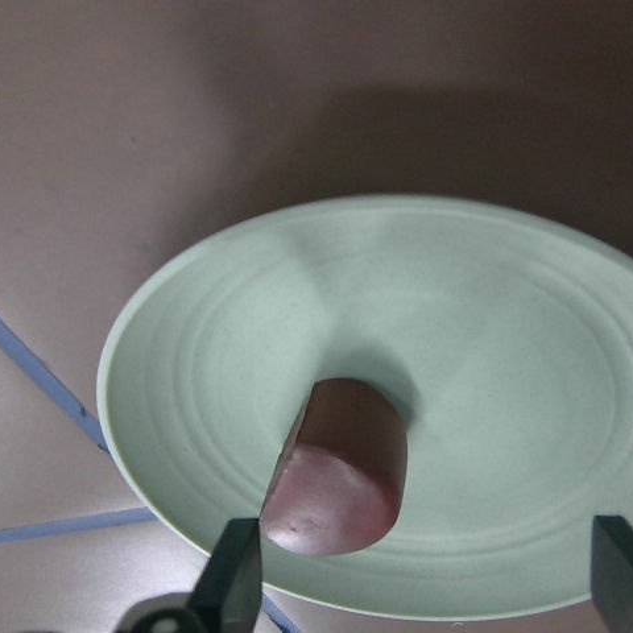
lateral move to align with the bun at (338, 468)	left: 0.9 inches
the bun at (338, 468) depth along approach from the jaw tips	0.7 inches
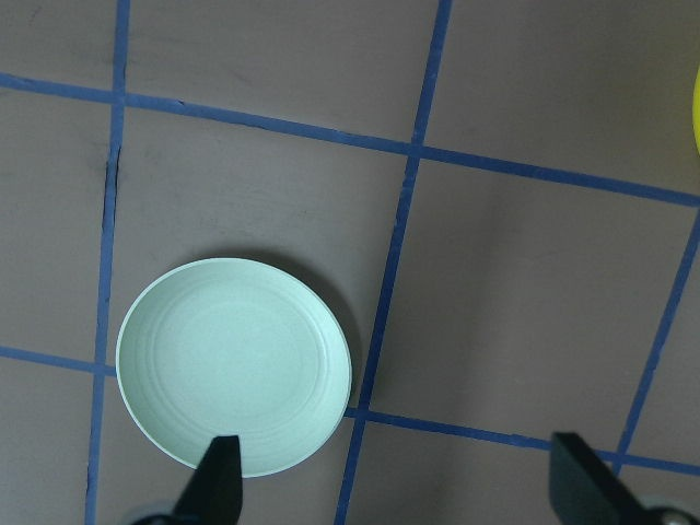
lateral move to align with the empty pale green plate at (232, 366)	left: 4.7 inches
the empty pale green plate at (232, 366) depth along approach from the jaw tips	11.2 inches
